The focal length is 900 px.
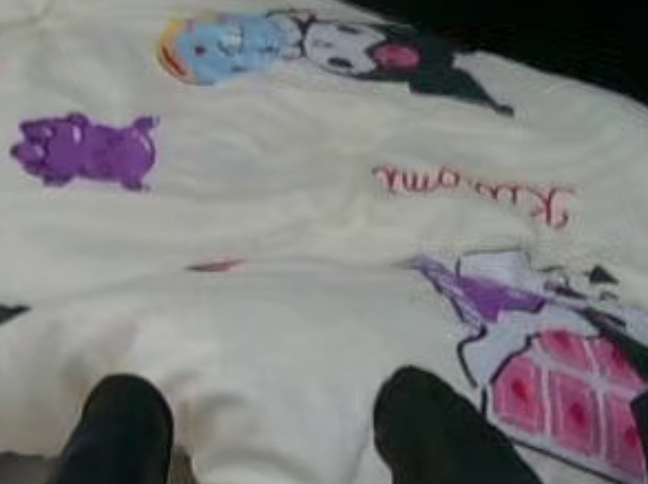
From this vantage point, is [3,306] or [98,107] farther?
[98,107]

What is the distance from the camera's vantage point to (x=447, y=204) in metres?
0.614

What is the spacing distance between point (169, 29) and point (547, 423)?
0.558 meters

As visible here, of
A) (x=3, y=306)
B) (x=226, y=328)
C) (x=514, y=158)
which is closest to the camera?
(x=226, y=328)

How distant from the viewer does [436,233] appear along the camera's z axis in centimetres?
58.8

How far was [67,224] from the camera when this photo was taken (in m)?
0.566

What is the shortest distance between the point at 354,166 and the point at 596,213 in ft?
0.538

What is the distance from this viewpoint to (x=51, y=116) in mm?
672

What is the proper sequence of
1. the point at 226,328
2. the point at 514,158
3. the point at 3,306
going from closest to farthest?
the point at 226,328, the point at 3,306, the point at 514,158

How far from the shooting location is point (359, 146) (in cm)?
67.2

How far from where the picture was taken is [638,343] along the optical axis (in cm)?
42.5

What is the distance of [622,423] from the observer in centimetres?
37.5

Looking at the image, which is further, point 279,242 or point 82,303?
point 279,242

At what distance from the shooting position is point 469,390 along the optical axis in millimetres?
345

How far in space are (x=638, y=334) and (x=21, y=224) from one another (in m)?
0.363

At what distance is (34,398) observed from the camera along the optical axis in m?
0.396

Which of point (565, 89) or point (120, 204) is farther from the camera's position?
point (565, 89)

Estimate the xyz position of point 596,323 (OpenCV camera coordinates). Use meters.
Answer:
(0.118, 0.037, 0.415)

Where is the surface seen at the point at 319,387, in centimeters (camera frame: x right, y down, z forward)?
(-0.2, 5.1, 31.6)

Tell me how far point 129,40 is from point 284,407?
546mm

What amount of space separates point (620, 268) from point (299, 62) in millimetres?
319

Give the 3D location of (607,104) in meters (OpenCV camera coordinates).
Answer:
(0.219, -0.106, 0.746)

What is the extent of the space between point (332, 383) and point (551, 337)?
0.107 m
